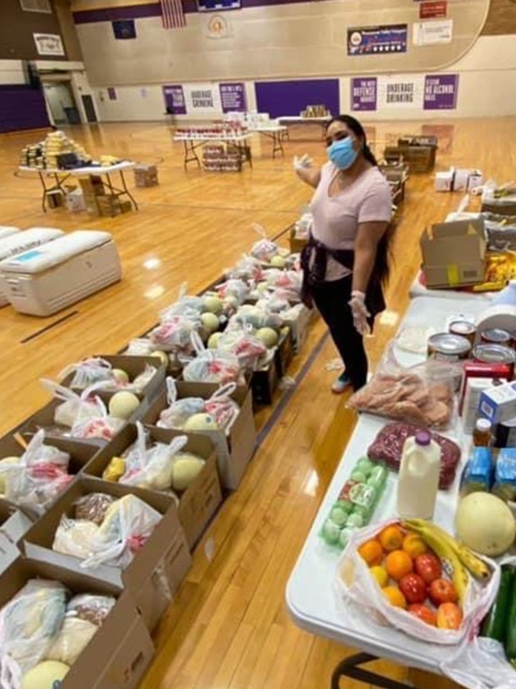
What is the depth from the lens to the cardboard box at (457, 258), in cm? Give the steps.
Opposite edges: (453, 220), (453, 289)
Real span across the view ≈ 31.2 cm
Span in the image = 289 − 220 = 69 px
Focal length ≈ 480 px
Depth = focal length × real span ÷ span in the image = 480 × 31.2 ÷ 69 = 217.0 cm
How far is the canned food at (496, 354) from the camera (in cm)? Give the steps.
Opposite edges: (471, 352), (515, 354)
Real span across the view ≈ 13.1 cm
Span in the image = √((515 − 471)² + (354 − 352)²) = 44 px
Depth = focal length × real span ÷ span in the image = 480 × 13.1 ÷ 44 = 142.9 cm
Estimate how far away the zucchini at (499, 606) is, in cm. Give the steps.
Opposite edges: (506, 565), (491, 639)
Real span across the view ≈ 13.9 cm
Span in the image = √((506 − 491)² + (639 − 565)²) = 76 px
Depth = focal length × real span ÷ span in the image = 480 × 13.9 ÷ 76 = 87.8 cm
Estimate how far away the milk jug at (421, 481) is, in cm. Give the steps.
Opposite edges: (423, 430), (414, 519)
Real span across the view ≈ 19.3 cm
Span in the image = √((423 − 414)² + (519 − 430)²) = 89 px
Depth = focal length × real span ÷ span in the image = 480 × 19.3 ÷ 89 = 104.1 cm
